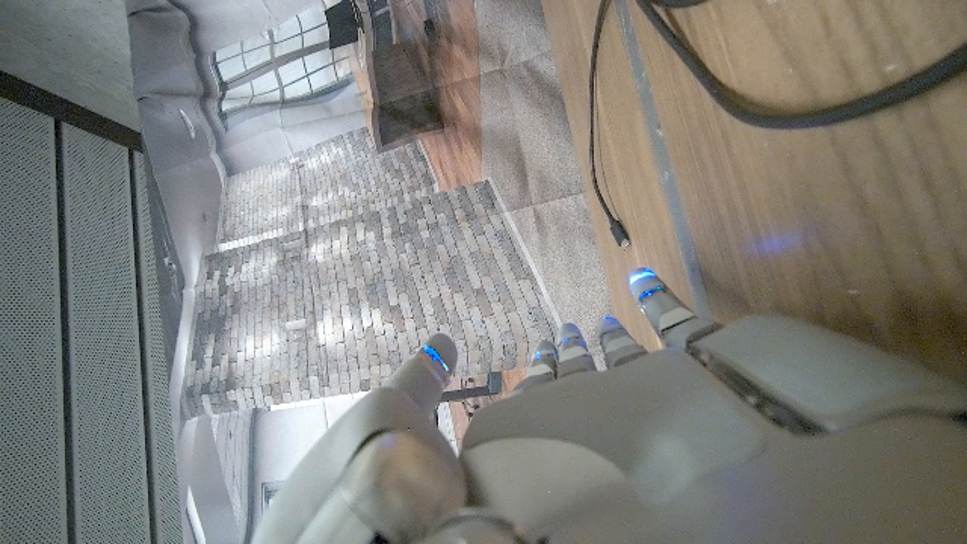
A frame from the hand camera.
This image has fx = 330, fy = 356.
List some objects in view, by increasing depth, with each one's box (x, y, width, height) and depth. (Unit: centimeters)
1. window: [213, 8, 139, 111]; 62.9 cm
2. gray perforated metal panel: [63, 125, 87, 417]; 106.8 cm
3. gray perforated metal panel: [134, 153, 49, 389]; 120.2 cm

